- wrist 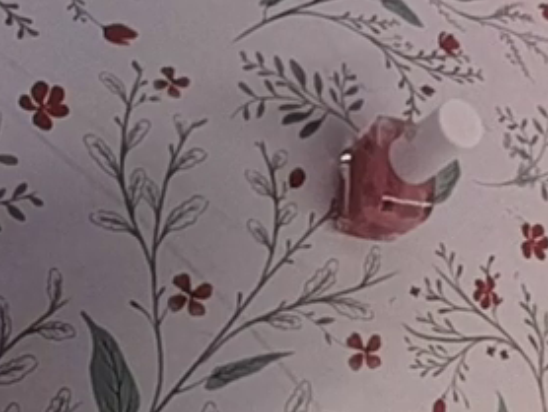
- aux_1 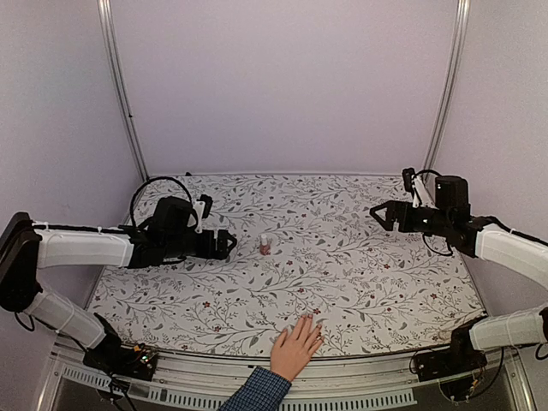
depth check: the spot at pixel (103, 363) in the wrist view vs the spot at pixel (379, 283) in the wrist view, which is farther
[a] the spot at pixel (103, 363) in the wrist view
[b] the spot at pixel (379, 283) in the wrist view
b
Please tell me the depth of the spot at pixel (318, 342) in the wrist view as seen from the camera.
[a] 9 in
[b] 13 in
a
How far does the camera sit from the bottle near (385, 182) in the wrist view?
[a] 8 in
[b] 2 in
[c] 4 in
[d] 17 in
a
